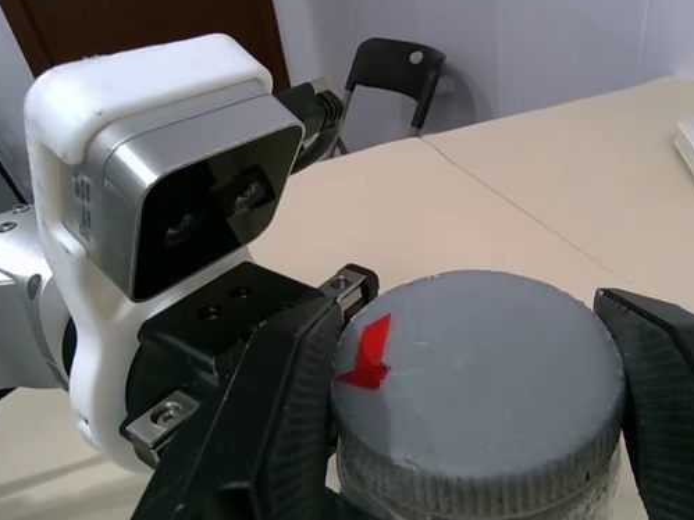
Operator: Can the hand, opened 20 mm, get around the grey lid?
Robot: No
